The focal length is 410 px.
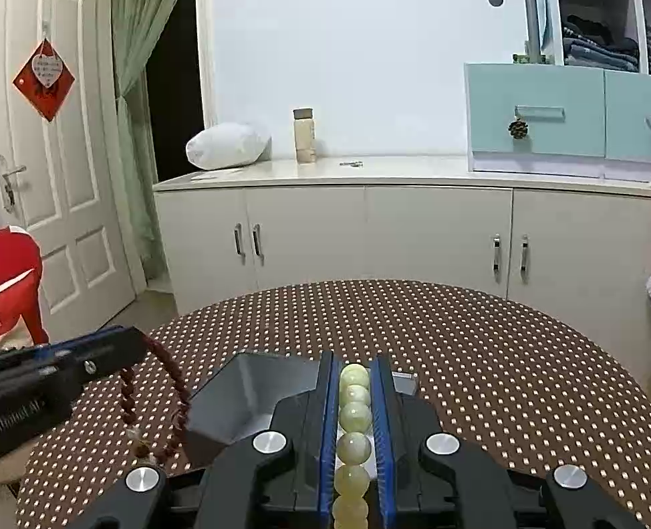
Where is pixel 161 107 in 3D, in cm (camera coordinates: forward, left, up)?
(226.2, 101.7, 95.3)

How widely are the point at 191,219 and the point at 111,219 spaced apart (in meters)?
1.123

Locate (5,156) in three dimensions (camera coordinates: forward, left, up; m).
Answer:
(1.340, 1.397, 0.455)

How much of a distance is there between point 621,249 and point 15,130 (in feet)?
7.385

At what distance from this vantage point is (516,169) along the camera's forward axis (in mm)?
971

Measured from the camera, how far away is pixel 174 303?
223.8cm

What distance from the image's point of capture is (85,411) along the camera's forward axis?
0.342 metres

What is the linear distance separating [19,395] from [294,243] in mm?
1091

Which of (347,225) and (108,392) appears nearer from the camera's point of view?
(108,392)

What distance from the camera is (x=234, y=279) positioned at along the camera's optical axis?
132.0 centimetres

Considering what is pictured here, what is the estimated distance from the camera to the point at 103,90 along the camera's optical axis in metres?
1.921

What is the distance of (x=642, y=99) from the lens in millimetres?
753

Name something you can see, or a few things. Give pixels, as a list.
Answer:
- pale green bead bracelet [353, 447]

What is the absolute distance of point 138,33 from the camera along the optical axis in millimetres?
1826

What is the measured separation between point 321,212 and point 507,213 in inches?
19.24

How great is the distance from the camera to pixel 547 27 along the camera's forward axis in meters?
0.836

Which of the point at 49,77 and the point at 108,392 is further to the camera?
the point at 49,77
